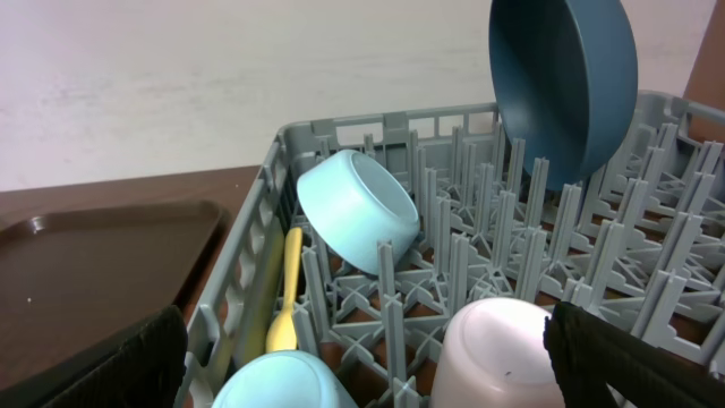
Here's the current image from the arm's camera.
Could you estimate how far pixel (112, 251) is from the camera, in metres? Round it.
0.44 metres.
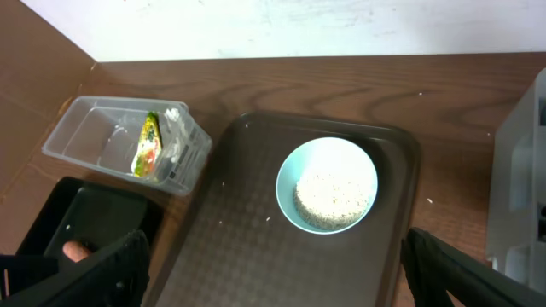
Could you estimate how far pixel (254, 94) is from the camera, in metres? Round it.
0.51 metres.
